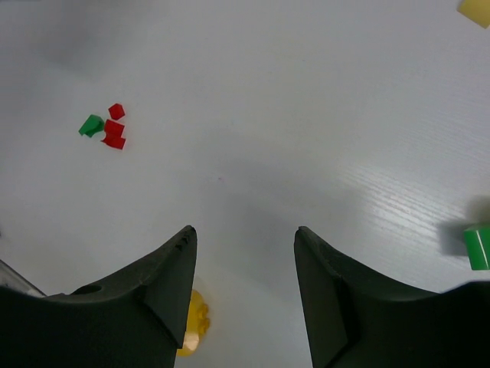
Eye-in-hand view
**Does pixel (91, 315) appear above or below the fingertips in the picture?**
Below

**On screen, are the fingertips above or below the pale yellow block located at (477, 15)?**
Below

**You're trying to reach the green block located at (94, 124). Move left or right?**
Left

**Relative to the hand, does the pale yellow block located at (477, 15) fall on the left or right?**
Right

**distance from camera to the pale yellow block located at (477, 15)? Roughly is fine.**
Approx. 27 cm

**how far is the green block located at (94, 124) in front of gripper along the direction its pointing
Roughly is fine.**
Approx. 24 cm

